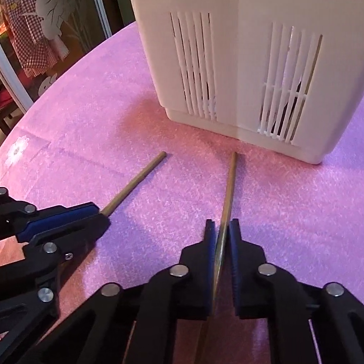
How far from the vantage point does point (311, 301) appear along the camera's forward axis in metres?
0.061

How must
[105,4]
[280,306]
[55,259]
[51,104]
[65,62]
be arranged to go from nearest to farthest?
[280,306]
[55,259]
[51,104]
[65,62]
[105,4]

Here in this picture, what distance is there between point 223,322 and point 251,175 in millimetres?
96

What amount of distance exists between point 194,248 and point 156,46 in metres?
0.117

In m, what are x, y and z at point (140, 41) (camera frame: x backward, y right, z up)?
(-0.289, -0.074, 0.216)

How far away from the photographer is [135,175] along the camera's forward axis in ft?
0.524

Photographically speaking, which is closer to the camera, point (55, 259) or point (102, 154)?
point (55, 259)

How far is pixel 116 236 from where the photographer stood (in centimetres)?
13.9

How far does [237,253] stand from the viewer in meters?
0.091

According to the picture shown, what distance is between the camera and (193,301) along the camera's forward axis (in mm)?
70

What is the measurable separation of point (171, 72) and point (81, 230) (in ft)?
0.370

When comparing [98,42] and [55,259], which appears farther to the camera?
[98,42]

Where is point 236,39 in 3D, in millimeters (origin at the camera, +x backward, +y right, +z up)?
(-88, 24, 69)

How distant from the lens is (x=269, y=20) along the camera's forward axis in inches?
2.76

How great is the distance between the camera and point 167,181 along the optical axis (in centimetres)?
15.2

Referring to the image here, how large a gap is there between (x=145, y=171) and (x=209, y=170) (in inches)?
1.83

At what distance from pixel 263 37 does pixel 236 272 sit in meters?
0.103

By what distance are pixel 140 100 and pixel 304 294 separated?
0.204 m

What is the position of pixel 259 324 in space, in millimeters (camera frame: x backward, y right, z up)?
(-97, 39, -80)

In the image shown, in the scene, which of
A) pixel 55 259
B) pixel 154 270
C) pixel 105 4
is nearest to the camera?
pixel 55 259

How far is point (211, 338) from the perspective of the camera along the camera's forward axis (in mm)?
98

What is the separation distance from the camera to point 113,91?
8.74 inches
